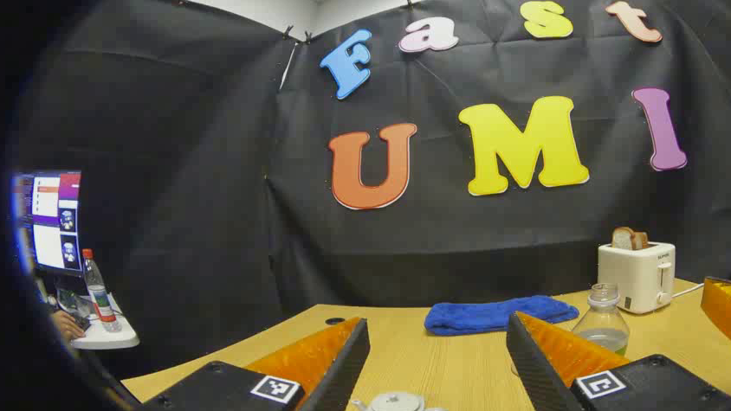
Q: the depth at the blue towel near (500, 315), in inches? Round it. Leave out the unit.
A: 20
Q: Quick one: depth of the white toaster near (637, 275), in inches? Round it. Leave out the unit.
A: 12
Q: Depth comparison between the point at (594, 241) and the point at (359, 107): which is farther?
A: point at (359, 107)
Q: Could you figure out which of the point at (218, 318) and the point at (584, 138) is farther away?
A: point at (218, 318)
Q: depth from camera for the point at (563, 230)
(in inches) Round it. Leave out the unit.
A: 21
